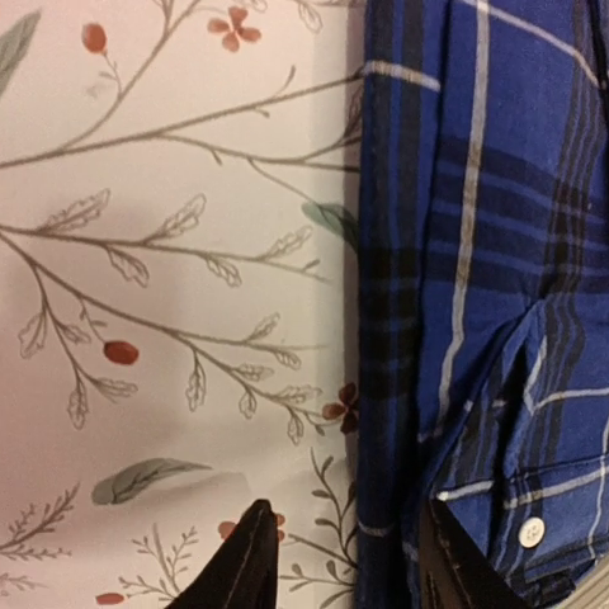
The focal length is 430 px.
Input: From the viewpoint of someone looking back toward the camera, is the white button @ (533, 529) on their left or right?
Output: left
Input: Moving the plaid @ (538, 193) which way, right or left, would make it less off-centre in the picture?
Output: left
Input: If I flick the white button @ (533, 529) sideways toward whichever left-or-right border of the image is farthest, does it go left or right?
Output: left
